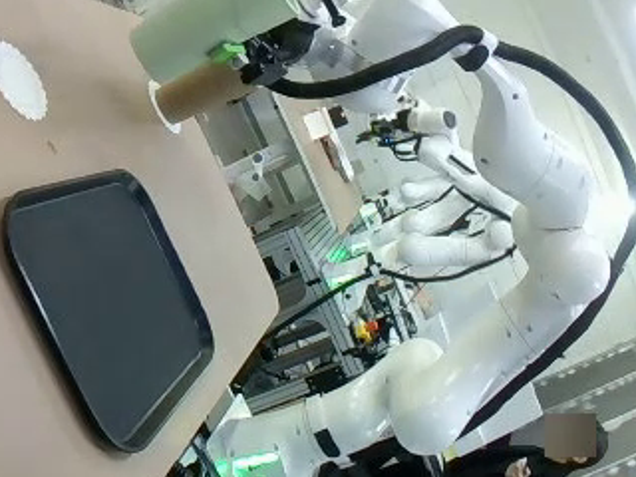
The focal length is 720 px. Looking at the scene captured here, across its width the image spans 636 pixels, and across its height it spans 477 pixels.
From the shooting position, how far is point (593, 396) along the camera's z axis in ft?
16.541

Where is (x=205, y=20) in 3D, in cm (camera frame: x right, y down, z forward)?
(-10.9, -22.2, 70.2)

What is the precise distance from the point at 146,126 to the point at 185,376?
406 mm

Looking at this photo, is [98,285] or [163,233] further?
[163,233]

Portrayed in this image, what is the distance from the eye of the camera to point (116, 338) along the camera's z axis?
687mm

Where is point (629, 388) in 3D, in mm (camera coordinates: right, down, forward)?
(2356, 1072, 4981)

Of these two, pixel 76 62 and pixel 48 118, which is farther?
pixel 76 62

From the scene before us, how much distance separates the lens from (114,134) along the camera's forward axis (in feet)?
2.930

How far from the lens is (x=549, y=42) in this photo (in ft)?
16.816

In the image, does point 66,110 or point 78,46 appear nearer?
point 66,110

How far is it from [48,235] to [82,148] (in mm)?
178

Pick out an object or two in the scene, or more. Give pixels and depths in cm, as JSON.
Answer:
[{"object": "tray", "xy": [108, 303], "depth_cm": 70.5}]

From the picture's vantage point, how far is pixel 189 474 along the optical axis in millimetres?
950

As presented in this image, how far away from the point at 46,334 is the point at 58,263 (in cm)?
9.2

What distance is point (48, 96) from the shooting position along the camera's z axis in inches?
29.92

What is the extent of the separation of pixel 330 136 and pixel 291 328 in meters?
0.814

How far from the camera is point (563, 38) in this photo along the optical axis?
486.1 cm

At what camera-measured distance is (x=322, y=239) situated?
299.5 centimetres
